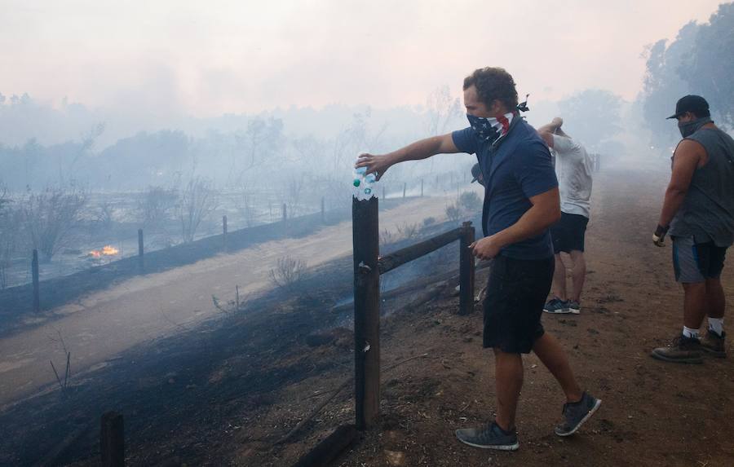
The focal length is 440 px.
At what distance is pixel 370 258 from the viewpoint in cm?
262

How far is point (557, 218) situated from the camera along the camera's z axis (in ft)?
7.14

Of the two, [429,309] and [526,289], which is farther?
[429,309]

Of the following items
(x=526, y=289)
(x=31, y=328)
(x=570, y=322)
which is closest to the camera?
(x=526, y=289)

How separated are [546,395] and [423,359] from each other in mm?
1234

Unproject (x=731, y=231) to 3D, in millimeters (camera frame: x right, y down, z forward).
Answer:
(2845, -19, 3461)

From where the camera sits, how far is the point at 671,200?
11.4 feet

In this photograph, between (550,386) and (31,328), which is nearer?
(550,386)

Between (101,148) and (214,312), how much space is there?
81712 millimetres

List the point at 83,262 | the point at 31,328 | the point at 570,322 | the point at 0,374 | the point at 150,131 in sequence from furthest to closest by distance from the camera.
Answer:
the point at 150,131 → the point at 83,262 → the point at 31,328 → the point at 0,374 → the point at 570,322

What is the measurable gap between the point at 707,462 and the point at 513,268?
5.33ft

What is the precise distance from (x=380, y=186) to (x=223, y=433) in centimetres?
4304

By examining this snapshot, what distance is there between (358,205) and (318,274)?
1199 centimetres

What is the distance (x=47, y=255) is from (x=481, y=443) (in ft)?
73.2

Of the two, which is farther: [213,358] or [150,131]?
[150,131]

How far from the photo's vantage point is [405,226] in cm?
2002

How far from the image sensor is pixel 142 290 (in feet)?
48.6

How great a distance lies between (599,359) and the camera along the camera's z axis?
12.8ft

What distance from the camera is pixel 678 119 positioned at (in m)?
3.79

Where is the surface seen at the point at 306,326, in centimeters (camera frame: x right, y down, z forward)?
(-116, 178, 850)

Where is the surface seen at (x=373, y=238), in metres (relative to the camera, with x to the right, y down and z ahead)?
(0.04, 0.03, 2.58)

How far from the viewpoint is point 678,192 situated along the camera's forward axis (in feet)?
11.3

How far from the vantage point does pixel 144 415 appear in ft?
19.6
